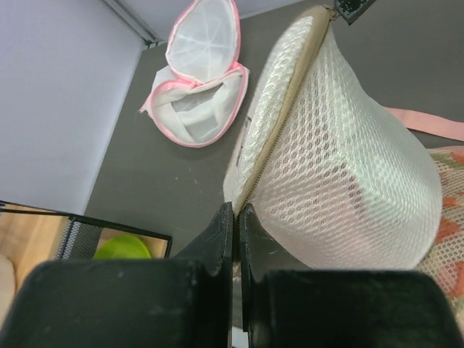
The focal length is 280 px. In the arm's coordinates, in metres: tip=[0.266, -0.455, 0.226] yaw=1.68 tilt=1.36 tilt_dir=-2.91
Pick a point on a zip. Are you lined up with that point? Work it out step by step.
Zip: pixel (322, 14)
Going straight down, the gripper lands at: (335, 263)
Error right in the image: about 0.064 m (measured parallel to the ground, though from here the point appears left of the landing spot)
Error up in the image: about 0.068 m
Image right, in the arm's axes = (cos(yaw), sin(yaw)) = (cos(1.68), sin(1.68)) = (-0.109, 0.994)
Image up, in the arm's axes = (-sin(yaw), cos(yaw)) = (-0.994, -0.109)
Move = error right * image right + error up * image up = 0.064 * (-0.109, 0.994) + 0.068 * (-0.994, -0.109) = (-0.075, 0.056) m
New position = tip + move = (0.266, -0.455) + (-0.075, 0.056) = (0.191, -0.399) m
Distance to move = sqrt((-0.075)^2 + 0.056^2) = 0.094 m
Lined up (within 0.02 m)? 0.094 >= 0.02, so no
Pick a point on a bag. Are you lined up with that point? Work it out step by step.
Bag: pixel (196, 98)
Going straight down, the gripper lands at: (335, 263)
Error right in the image: about -0.181 m
Error up in the image: about 0.278 m
Image right, in the arm's axes = (cos(yaw), sin(yaw)) = (cos(1.68), sin(1.68)) = (-0.109, 0.994)
Image up, in the arm's axes = (-sin(yaw), cos(yaw)) = (-0.994, -0.109)
Move = error right * image right + error up * image up = -0.181 * (-0.109, 0.994) + 0.278 * (-0.994, -0.109) = (-0.257, -0.210) m
New position = tip + move = (0.266, -0.455) + (-0.257, -0.210) = (0.009, -0.665) m
Distance to move = sqrt((-0.257)^2 + (-0.210)^2) = 0.332 m
Lined up (within 0.02 m)? 0.332 >= 0.02, so no
